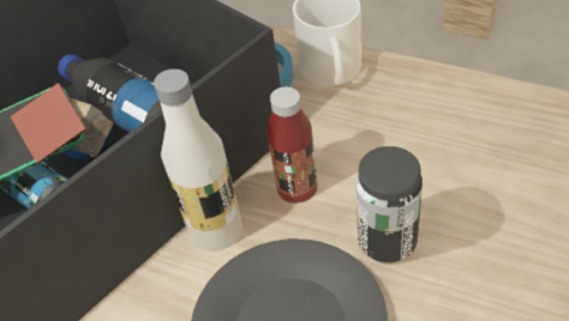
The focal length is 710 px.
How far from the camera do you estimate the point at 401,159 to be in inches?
27.20

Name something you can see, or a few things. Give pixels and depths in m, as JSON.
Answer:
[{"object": "tile", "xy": [48, 123], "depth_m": 0.776}, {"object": "bottle", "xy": [197, 167], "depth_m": 0.689}]

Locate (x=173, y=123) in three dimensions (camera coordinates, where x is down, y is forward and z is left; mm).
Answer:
(-33, 662, 101)

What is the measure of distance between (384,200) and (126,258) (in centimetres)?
28.6

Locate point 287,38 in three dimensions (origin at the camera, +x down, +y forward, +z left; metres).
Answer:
(-0.174, 1.022, -0.005)

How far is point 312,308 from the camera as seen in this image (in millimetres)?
732

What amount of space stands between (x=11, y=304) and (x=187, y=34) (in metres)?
0.391

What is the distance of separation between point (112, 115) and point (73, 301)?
204 mm

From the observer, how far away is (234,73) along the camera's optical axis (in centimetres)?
75.8

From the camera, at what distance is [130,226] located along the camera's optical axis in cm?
74.8

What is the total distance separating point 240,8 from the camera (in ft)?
7.903

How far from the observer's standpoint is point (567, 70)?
2083 mm

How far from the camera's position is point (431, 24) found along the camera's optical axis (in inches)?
89.53

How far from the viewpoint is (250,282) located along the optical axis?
0.756 meters
